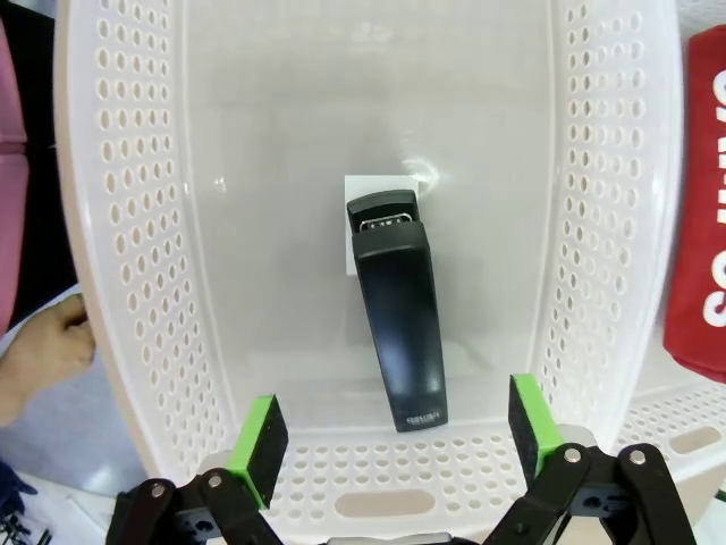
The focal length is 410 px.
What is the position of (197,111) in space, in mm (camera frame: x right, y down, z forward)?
(-79, -79, 173)

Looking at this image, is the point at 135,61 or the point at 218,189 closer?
the point at 135,61

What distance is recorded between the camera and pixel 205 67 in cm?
16.6

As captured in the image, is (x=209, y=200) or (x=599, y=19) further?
(x=209, y=200)

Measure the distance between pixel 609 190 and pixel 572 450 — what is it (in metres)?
0.113

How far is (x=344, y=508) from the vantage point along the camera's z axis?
197 mm

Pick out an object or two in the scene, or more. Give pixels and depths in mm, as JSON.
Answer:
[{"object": "small black desk stapler", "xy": [399, 324], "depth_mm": 161}]

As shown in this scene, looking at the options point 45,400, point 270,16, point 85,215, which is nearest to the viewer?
point 85,215

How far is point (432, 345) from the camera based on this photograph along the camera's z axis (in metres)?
0.170

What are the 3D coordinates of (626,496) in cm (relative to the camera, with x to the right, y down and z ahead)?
(6.4, 5.3, 7.6)

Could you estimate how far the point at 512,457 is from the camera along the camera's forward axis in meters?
0.221

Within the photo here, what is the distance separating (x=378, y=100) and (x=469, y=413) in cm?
18.8

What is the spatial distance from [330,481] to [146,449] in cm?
10.2

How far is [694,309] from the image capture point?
7.40 inches

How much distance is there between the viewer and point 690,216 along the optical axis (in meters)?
0.187

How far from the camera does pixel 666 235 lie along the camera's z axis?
128mm

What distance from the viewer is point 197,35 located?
0.159 meters

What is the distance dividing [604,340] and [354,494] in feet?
0.496
